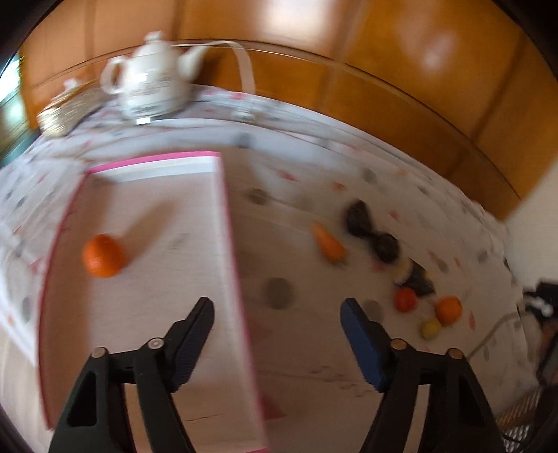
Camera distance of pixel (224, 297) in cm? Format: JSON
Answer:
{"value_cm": 17}
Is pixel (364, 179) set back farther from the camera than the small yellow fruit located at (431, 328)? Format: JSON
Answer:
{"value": true}
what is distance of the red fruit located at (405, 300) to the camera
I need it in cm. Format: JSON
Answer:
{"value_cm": 20}
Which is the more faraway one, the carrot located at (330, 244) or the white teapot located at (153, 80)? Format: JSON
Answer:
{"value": "white teapot"}
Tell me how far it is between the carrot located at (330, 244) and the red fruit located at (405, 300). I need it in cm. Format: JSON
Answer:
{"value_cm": 11}
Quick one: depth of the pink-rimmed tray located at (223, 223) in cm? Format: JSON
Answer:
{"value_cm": 18}
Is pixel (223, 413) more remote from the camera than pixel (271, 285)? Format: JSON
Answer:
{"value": false}
